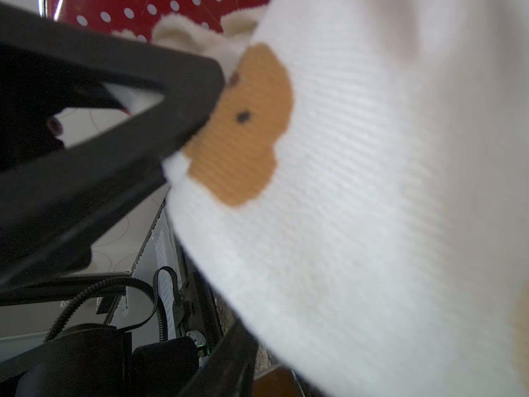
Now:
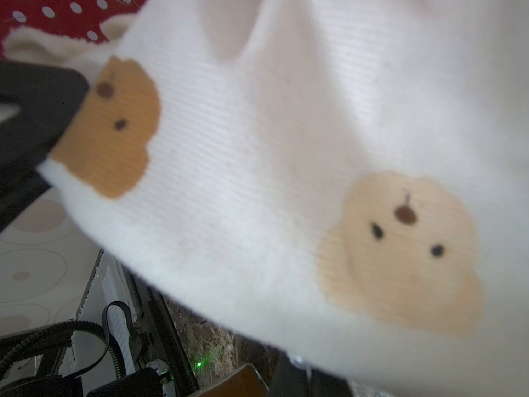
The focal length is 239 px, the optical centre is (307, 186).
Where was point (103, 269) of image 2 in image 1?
[157, 233]
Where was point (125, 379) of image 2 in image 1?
[167, 343]
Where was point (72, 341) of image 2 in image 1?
[126, 291]
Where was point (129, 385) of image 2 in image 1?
[171, 350]
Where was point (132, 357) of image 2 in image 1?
[174, 322]
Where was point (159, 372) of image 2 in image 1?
[197, 344]
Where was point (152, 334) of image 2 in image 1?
[193, 305]
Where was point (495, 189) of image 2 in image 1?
out of view
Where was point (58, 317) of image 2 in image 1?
[117, 268]
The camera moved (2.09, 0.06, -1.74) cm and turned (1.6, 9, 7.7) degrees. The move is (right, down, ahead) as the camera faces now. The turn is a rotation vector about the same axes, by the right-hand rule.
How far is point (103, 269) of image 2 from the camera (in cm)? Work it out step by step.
Match in image 1: (157, 233)
Lens distortion: small, but non-square pixels can throw off triangulation
Estimated depth ≈ 41.7 cm
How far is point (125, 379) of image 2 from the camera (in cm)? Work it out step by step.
Match in image 1: (167, 343)
Lens distortion: small, but non-square pixels can throw off triangulation
Estimated depth ≈ 23.3 cm
